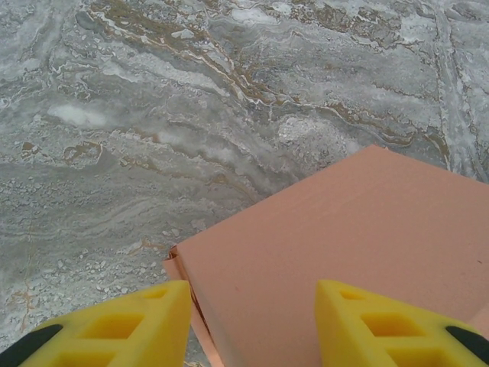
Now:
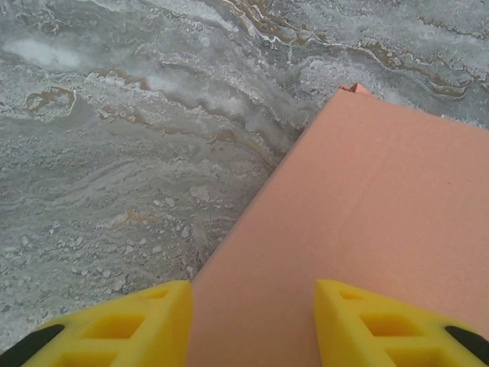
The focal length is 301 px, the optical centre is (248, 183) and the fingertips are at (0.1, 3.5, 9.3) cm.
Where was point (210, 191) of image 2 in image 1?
[207, 223]
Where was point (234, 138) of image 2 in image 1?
[226, 180]
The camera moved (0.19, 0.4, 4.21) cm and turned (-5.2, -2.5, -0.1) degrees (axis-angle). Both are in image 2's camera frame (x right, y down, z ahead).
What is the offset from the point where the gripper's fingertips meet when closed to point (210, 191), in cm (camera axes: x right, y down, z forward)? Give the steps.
Match in image 1: (207, 223)
Lens distortion: small
With the camera's turn undone = (207, 223) rotated by (5.2, 2.5, 0.1) degrees = (221, 195)
Shift in x = 221 - 210 = 11 px
Pixels from centre = 221 - 248 = -27 px
Depth = (focal length · move right - pixels from centre · move ahead) / shift = (301 · 0.19 - (-27) · 4.21) / 11 = (57.19 - (-113.67)) / 11 = 170.86 / 11 = 15.5 cm
Right of the camera = (x - centre x) · depth / focal length = (210 - 248) · 15.5 / 301 = -2.0 cm
Down from the camera = (y - centre y) · depth / focal length = (191 - 183) · 15.5 / 301 = 0.4 cm
From the fingertips = (right, down, depth) - fingertips = (-2.0, 0.4, 15.5) - (0.1, 3.5, 9.3) = (-2.1, -3.1, 6.2) cm
Between the fingers? no
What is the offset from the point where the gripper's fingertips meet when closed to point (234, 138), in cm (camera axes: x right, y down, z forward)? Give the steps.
Match in image 1: (226, 180)
Lens distortion: small
With the camera's turn undone = (226, 180) rotated by (5.2, 2.5, 0.1) degrees = (239, 153)
Shift in y = 153 - 138 = 15 px
Pixels from centre = 153 - 183 = -30 px
Depth = (focal length · move down - pixels from centre · move ahead) / shift = (301 · 0.4 - (-30) · 4.21) / 15 = (120.4 - (-126.3)) / 15 = 246.7 / 15 = 16.4 cm
Right of the camera = (x - centre x) · depth / focal length = (234 - 248) · 16.4 / 301 = -0.8 cm
Down from the camera = (y - centre y) · depth / focal length = (138 - 183) · 16.4 / 301 = -2.5 cm
From the fingertips = (right, down, depth) - fingertips = (-0.8, -2.5, 16.4) - (0.1, 3.5, 9.3) = (-0.9, -6.0, 7.1) cm
Between the fingers? no
